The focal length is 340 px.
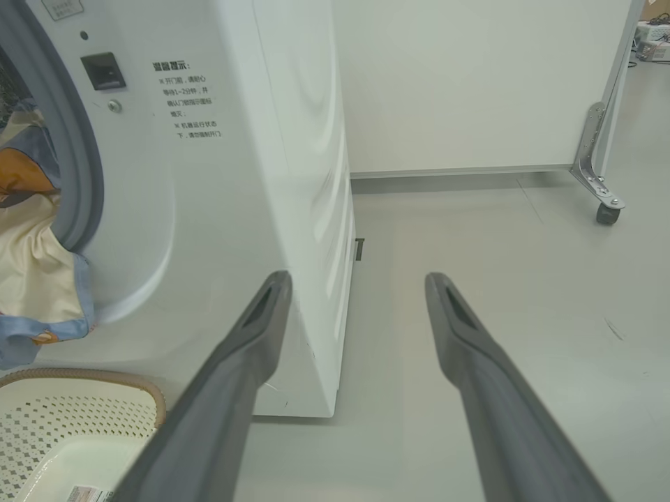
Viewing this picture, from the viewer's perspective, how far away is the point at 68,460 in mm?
487

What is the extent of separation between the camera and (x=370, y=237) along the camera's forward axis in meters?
0.844

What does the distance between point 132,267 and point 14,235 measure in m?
0.112

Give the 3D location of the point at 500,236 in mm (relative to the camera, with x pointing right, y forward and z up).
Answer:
(387, 791, 33)

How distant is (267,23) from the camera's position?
0.762ft

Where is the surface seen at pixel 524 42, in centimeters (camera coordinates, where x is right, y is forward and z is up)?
(40.9, 71.3, 45.1)

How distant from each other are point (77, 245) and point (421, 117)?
0.751 metres

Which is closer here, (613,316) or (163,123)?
(163,123)

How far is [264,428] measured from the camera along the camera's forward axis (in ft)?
1.633

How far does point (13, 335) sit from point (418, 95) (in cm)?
82.2

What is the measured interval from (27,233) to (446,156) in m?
0.841

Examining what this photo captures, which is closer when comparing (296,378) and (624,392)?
(296,378)

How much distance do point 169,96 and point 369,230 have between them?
2.249 ft

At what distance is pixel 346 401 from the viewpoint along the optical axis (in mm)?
519

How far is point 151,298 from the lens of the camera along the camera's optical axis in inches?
13.00

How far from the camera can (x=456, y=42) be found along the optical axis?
72.3 centimetres

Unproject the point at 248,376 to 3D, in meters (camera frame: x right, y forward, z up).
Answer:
(-0.018, 0.074, -0.027)

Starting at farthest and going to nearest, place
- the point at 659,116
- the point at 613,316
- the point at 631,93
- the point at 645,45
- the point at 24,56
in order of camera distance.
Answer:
the point at 645,45 → the point at 631,93 → the point at 659,116 → the point at 613,316 → the point at 24,56

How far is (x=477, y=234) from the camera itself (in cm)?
80.5

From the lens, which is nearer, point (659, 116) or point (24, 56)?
point (24, 56)

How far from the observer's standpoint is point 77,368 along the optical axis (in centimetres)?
43.7

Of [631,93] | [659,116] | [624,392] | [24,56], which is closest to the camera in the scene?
[24,56]

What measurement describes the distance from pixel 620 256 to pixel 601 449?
44.7 centimetres
